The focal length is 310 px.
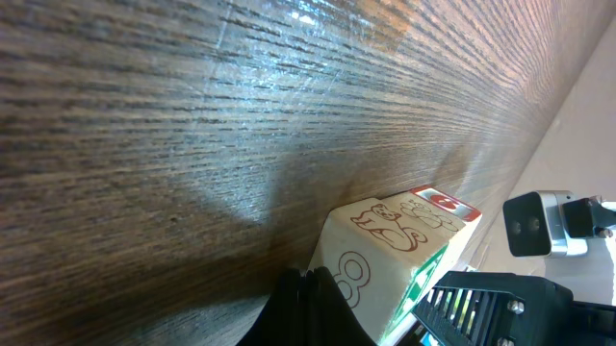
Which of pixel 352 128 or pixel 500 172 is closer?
pixel 352 128

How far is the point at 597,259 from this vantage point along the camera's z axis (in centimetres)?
17.5

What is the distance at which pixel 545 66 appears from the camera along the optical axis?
0.884 feet

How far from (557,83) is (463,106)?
36.5 centimetres

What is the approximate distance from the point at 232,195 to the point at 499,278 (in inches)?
6.77

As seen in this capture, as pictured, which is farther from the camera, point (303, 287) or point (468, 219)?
point (468, 219)

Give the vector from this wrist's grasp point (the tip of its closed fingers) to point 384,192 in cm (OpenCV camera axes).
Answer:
(3.1, -2.6, 2.8)

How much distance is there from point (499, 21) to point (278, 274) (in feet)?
0.45

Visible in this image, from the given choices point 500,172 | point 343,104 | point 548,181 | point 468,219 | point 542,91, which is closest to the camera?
point 343,104

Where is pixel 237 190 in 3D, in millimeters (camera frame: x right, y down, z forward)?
(-14, 3, 63)

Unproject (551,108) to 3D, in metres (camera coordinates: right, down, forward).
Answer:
(0.395, -0.107, 0.501)

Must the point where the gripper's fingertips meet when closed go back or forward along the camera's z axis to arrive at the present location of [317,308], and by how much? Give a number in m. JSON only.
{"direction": "back", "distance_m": 0.023}

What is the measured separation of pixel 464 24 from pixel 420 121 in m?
0.04

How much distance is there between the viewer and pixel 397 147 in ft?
0.37

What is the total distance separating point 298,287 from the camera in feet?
0.26

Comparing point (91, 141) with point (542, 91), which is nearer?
point (91, 141)

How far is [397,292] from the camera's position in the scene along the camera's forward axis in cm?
8.4

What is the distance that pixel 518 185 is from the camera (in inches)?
27.26

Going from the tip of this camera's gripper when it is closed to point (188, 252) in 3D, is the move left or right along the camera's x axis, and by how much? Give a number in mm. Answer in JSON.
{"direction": "left", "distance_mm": 22}

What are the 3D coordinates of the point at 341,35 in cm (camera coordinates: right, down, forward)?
(0.7, -2.9, 6.4)

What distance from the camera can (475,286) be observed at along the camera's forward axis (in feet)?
0.57

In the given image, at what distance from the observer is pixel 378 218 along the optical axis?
0.333 ft

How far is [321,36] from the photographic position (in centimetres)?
6.0

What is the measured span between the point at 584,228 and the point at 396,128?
155mm

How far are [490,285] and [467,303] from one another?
0.053ft

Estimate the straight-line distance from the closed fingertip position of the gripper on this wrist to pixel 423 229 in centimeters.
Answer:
4.4

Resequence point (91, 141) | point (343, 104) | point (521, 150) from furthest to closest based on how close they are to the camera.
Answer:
1. point (521, 150)
2. point (343, 104)
3. point (91, 141)
